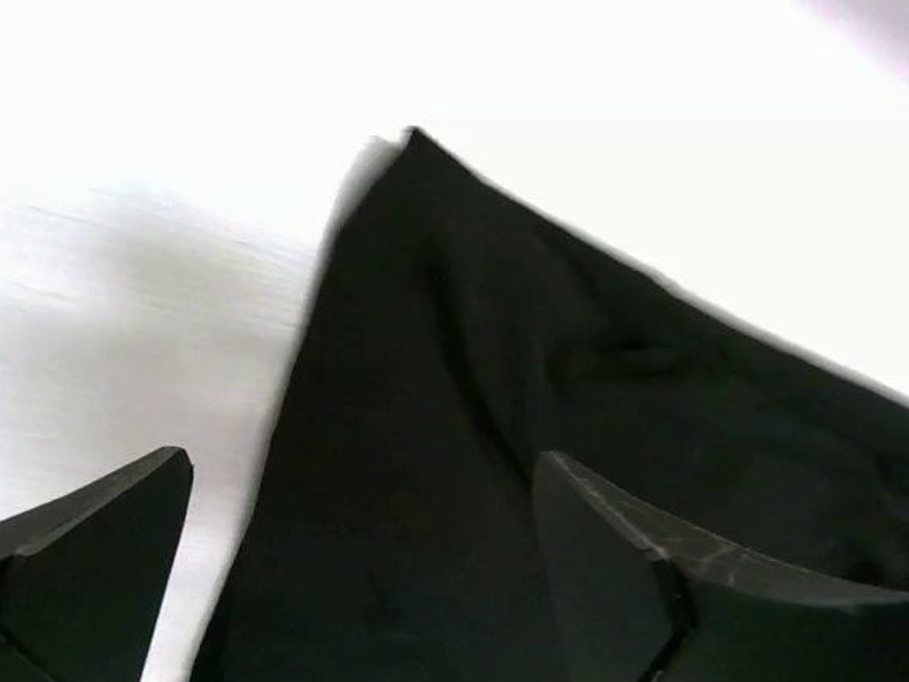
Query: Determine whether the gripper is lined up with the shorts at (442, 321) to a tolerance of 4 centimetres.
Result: No.
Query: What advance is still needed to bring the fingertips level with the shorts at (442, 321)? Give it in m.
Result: 0.110
